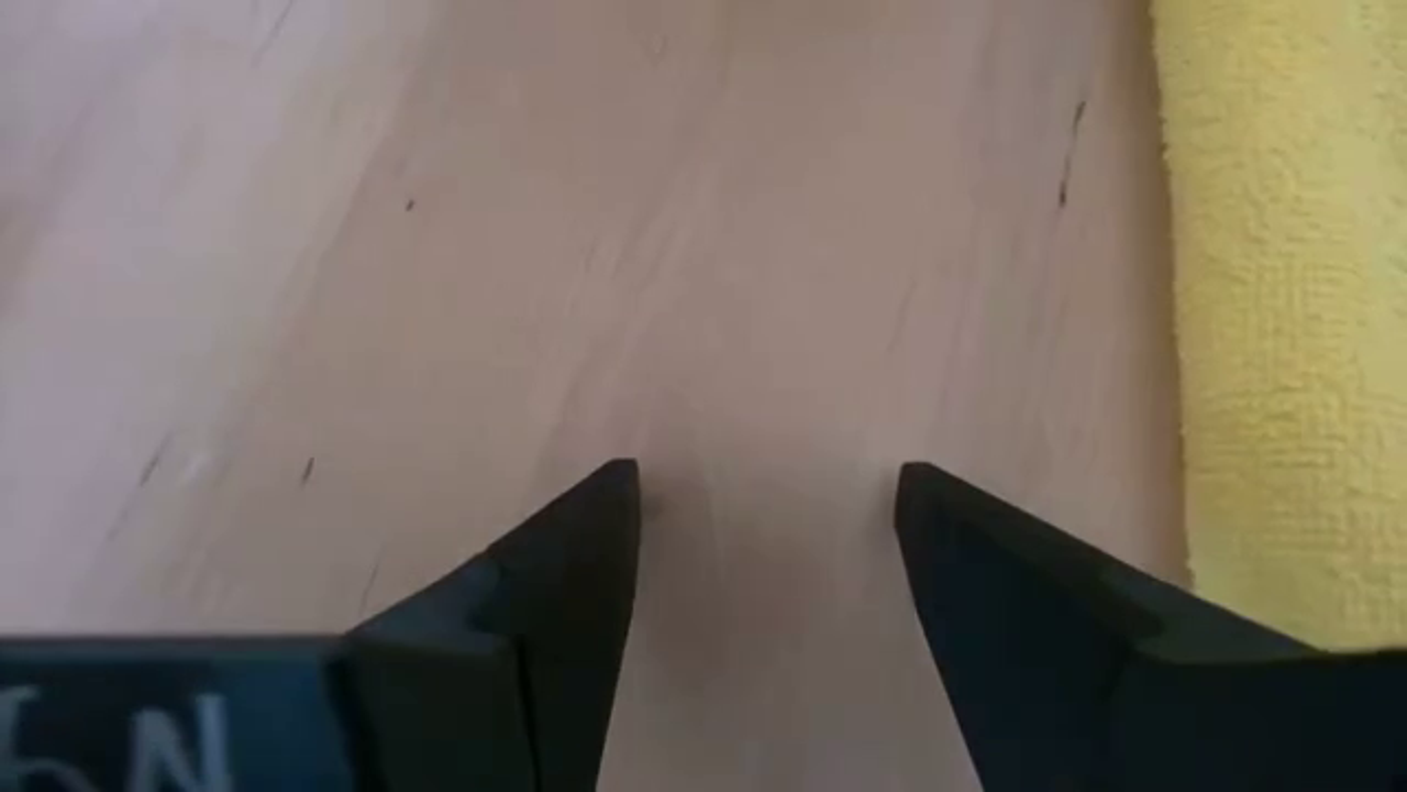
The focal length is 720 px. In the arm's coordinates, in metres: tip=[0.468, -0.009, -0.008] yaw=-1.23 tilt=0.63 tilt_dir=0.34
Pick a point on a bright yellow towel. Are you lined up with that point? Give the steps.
Bright yellow towel: pixel (1282, 69)
Spot straight below the gripper: (773, 516)
Error right in the picture ≈ 0.076 m
Error up in the picture ≈ 0.064 m
Picture right, in the arm's axes = (cos(yaw), sin(yaw)) = (cos(-1.23), sin(-1.23)) = (0.334, -0.942)
Picture up, in the arm's axes = (-sin(yaw), cos(yaw)) = (0.942, 0.334)
Move = error right * picture right + error up * picture up = 0.076 * (0.334, -0.942) + 0.064 * (0.942, 0.334) = (0.086, -0.050) m
Goal = tip + move = (0.468, -0.009) + (0.086, -0.050) = (0.554, -0.059) m
Distance to move = sqrt(0.086^2 + (-0.050)^2) = 0.099 m
Lined up (within 0.02 m)? 0.099 >= 0.02, so no
